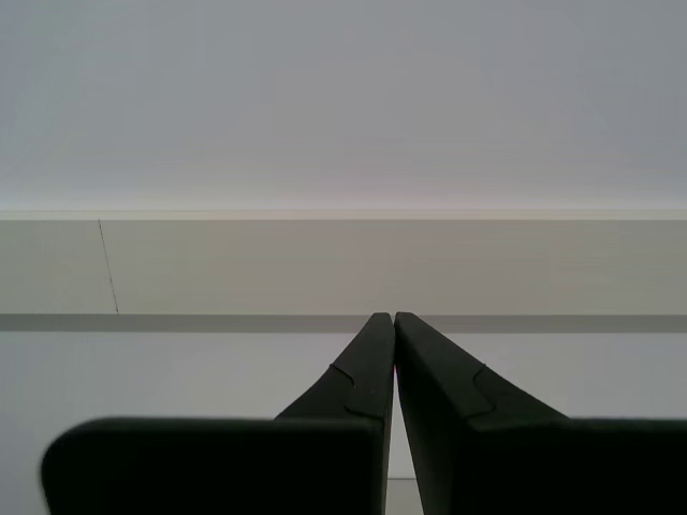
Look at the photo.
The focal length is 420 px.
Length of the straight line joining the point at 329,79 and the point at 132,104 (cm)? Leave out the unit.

18.5

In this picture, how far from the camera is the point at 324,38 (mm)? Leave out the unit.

370

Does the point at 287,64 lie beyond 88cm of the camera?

nope

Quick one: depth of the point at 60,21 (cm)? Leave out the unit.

37.6

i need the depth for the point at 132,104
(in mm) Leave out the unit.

386

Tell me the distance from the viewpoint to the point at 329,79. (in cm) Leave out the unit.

36.8

